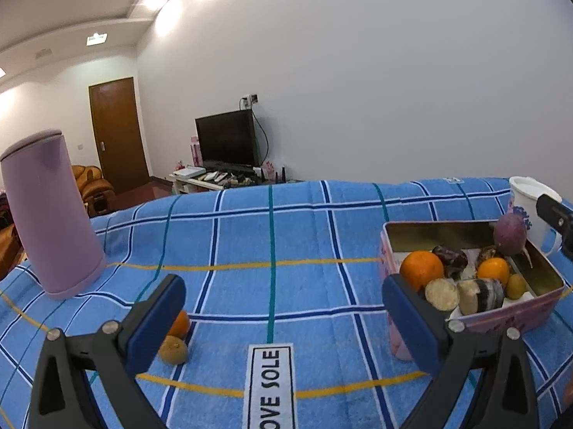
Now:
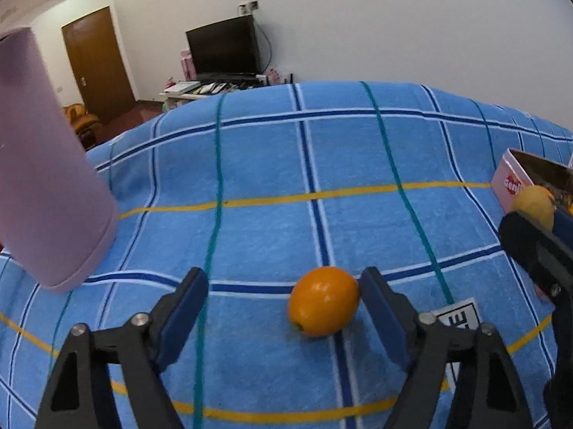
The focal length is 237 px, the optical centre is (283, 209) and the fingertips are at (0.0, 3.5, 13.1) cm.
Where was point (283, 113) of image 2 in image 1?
[206, 213]
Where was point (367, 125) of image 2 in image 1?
[260, 221]
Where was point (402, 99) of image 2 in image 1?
[295, 197]
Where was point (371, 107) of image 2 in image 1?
[267, 206]
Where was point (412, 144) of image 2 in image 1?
[294, 232]
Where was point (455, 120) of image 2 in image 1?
[346, 207]
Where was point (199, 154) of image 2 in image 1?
[155, 235]
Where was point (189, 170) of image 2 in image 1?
[148, 244]
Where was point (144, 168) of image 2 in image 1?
[125, 239]
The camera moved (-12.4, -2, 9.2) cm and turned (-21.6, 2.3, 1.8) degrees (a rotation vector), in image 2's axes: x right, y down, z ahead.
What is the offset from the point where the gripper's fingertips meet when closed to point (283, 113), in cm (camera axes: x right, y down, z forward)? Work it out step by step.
Match in image 1: (206, 213)
Lens distortion: small
Corrected for the turn = (206, 213) rotated by (21.6, -2.3, -1.8) degrees = (188, 122)
Shift in x = 188 - 283 = -95 px
Pixels from centre = 188 - 283 = -95 px
Depth = (focal length · move right - pixels from centre · move ahead) / shift = (237 · (-12.4) - (-95) · 9.2) / (-95) = (-2938.8 - (-874)) / (-95) = -2064.8 / (-95) = 21.7 cm
Right of the camera ≈ 0.0 cm
Down from the camera ≈ -9.3 cm
From the fingertips = (right, down, depth) - fingertips = (0.0, -9.3, 21.7) - (0.0, 3.5, 13.1) = (0.0, -12.8, 8.6) cm
If I closed now, would that point be between the fingertips? no
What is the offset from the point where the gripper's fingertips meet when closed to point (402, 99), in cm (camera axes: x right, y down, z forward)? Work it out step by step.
Match in image 1: (295, 197)
Lens distortion: too large to triangulate
Estimated depth ≈ 21.1 cm
Right of the camera ≈ 12.7 cm
Down from the camera ≈ -11.8 cm
From the fingertips = (right, down, depth) - fingertips = (12.7, -11.8, 21.1) - (0.0, 3.5, 13.1) = (12.7, -15.3, 8.0) cm
If I closed now, would that point be between the fingertips? no
